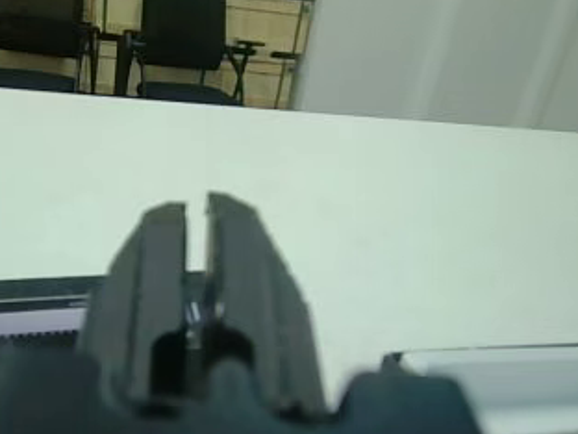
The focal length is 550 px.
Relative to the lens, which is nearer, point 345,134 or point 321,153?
point 321,153

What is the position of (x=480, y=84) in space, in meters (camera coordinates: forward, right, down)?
(2.957, 0.918, -0.641)

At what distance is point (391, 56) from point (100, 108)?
2.452 metres

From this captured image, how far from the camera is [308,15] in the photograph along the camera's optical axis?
2864 millimetres

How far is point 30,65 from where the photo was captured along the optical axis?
2465mm

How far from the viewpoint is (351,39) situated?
2.785m

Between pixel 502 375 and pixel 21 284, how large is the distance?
177mm

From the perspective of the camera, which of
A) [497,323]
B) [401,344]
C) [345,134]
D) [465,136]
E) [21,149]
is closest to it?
[401,344]

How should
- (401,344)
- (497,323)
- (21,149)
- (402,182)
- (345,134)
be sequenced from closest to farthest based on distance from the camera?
(401,344), (497,323), (21,149), (402,182), (345,134)

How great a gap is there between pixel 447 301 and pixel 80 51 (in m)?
2.528

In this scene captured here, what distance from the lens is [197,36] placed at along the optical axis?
8.319ft

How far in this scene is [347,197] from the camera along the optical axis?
435 mm

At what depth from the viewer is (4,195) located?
0.318m

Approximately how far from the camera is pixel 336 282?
29.5cm

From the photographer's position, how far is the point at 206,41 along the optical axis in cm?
256.4

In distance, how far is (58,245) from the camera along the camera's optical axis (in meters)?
0.273

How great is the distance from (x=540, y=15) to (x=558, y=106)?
43.2cm

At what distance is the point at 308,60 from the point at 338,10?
251mm

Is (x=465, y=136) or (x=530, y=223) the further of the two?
(x=465, y=136)

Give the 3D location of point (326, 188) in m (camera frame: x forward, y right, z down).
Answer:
(0.448, 0.029, -0.022)

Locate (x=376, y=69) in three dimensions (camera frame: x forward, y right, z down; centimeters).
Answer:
(284.9, 41.3, -71.1)

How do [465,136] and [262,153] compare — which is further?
[465,136]

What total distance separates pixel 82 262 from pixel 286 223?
0.142 meters
